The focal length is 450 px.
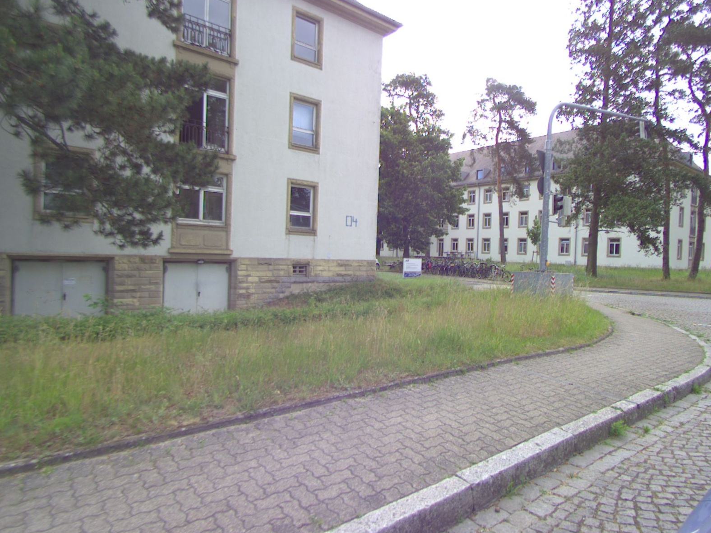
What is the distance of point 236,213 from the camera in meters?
17.4

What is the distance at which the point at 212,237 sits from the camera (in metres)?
16.8

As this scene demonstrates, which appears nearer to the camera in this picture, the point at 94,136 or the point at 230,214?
the point at 94,136

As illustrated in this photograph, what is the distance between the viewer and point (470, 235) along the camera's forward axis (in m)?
66.4

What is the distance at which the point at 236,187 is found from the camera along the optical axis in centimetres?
1731

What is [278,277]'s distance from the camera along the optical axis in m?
18.5

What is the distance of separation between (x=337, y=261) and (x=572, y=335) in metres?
13.5

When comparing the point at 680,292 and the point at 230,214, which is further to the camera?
the point at 680,292

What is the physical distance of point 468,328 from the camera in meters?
6.45

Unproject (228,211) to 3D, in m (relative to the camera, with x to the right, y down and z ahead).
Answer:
(-4.82, -2.00, 17.10)

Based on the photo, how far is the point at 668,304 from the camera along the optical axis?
1564cm

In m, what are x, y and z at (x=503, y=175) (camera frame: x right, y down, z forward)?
(17.63, -10.47, 52.56)

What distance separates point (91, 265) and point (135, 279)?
1370 mm

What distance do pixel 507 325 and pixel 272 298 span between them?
1238 cm

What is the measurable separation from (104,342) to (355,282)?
50.2ft

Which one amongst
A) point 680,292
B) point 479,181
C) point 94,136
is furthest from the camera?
point 479,181

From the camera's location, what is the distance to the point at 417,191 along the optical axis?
1287 inches

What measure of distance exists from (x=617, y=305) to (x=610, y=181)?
59.9 feet

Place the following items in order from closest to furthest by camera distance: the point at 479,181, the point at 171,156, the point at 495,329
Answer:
the point at 495,329 < the point at 171,156 < the point at 479,181

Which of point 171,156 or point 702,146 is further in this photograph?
point 702,146

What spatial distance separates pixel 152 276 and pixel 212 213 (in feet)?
14.6

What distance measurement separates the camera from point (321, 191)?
1966 centimetres

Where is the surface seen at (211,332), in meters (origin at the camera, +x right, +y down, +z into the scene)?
(-2.07, 0.91, 6.54)
